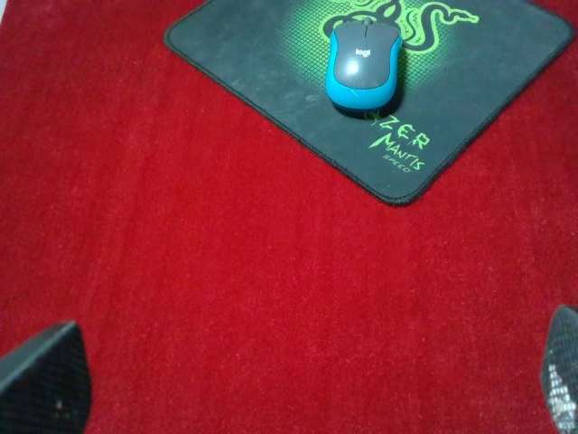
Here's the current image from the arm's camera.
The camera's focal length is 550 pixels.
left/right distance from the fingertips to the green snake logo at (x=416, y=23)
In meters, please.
Roughly 0.107 m right for the green snake logo at (x=416, y=23).
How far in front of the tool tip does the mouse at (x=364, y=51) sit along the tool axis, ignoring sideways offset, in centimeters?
Looks like 33.5 cm.
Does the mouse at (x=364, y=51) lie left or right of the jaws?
right
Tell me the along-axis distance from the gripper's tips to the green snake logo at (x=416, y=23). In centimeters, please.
41.1 cm from the fingertips.
